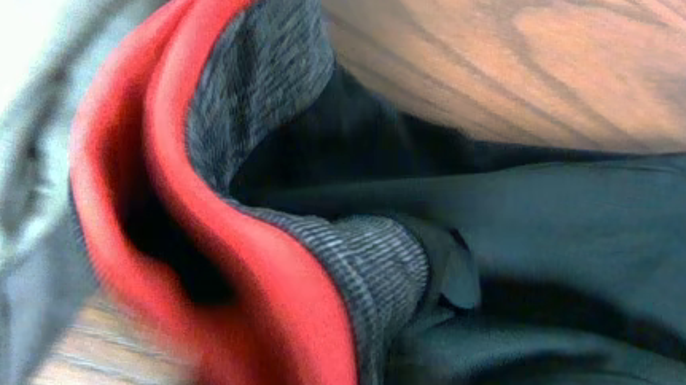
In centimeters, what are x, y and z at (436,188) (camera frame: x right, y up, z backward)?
(4.0, 0.2, -22.5)

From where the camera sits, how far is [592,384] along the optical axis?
0.234m

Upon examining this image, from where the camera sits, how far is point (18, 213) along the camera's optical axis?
12.6cm

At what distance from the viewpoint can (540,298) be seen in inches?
9.40

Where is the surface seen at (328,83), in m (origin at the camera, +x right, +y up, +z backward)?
(-0.006, 0.045, -0.214)

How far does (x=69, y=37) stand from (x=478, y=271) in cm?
18.0

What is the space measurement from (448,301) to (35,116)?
0.166 meters

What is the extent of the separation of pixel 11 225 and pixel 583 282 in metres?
0.231

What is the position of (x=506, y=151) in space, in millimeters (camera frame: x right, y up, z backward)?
(76, 19, -243)

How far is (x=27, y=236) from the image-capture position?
132 mm

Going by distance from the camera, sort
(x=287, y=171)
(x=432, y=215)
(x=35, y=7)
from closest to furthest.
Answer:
(x=35, y=7) → (x=287, y=171) → (x=432, y=215)

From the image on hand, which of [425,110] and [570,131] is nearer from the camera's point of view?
[425,110]

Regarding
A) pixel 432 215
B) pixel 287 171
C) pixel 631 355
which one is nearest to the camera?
pixel 287 171

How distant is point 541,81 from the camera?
0.257 m

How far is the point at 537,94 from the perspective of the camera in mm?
255

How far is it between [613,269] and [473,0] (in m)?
0.146

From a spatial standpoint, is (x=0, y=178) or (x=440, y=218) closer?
(x=0, y=178)

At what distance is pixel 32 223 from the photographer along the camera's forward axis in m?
0.132

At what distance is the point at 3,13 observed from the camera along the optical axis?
0.117 meters

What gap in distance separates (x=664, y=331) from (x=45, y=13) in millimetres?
288

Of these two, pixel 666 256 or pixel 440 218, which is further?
pixel 666 256

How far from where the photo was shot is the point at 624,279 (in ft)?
0.830

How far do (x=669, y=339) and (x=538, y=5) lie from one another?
0.177m
